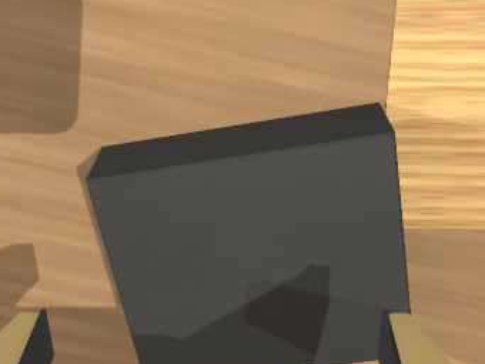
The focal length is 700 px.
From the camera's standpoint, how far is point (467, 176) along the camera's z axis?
0.214m

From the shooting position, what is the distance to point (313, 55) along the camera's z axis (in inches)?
7.82

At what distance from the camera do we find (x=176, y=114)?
207 millimetres

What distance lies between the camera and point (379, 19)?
0.637 ft

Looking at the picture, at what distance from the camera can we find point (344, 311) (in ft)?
0.673

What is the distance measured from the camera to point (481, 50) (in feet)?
0.647

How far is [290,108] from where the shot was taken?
0.675 ft

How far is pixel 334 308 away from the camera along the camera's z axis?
0.671ft

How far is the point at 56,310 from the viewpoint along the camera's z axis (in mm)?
237
